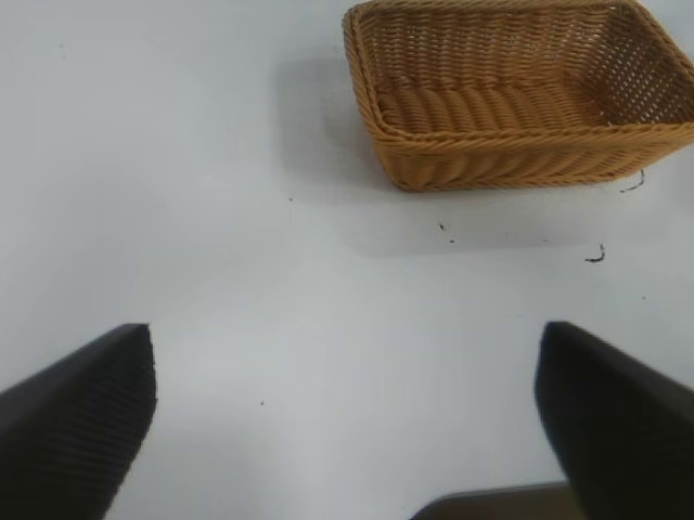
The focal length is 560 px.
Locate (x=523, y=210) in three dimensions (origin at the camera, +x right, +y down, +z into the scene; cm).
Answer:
(12.9, -2.7, 42.8)

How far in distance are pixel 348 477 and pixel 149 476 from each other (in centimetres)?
10.6

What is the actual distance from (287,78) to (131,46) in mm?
147

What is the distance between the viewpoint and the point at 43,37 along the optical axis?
20.15 inches

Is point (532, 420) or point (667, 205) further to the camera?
point (667, 205)

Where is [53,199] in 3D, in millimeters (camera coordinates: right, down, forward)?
(-216, -33, 406)

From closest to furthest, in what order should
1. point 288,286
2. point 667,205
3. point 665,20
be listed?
1. point 288,286
2. point 667,205
3. point 665,20

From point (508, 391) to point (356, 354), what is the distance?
95 mm

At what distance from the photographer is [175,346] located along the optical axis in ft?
1.132

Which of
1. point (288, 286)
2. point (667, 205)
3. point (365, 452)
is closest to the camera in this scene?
point (365, 452)

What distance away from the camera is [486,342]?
36.0cm

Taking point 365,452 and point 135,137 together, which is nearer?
point 365,452

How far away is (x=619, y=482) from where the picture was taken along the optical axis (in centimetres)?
9.2

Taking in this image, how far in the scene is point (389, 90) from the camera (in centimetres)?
48.7

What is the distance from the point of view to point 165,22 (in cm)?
53.8

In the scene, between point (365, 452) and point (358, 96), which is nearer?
point (365, 452)

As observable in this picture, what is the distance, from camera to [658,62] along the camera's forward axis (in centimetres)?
43.7

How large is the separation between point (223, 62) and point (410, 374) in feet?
1.099

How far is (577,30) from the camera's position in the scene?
0.487m

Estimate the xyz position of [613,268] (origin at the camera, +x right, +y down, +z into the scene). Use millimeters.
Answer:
(185, 16, 403)

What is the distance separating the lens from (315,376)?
339mm

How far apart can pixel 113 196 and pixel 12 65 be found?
0.604 ft

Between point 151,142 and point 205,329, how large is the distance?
0.580ft
